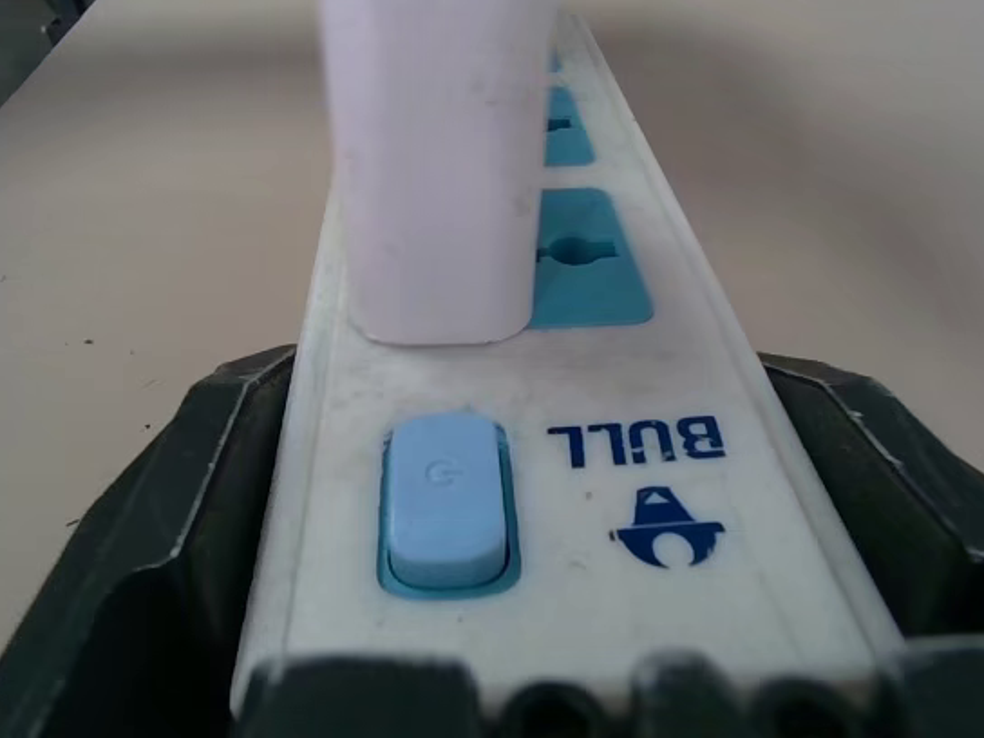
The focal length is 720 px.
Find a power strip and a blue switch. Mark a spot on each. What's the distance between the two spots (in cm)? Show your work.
Power strip: at (644, 431), depth ≈ 7.5 cm
Blue switch: at (444, 503), depth ≈ 6.6 cm
Offset in the image plane ≈ 2.1 cm
Depth offset = 7.5 - 6.6 = 0.9 cm
Total distance = sqrt(offset in the image plane^2 + depth offset^2) = sqrt(2.1^2 + 0.9^2) = 2.3 cm
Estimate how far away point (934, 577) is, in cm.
6.1
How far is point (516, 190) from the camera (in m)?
0.073
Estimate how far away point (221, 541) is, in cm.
6.5
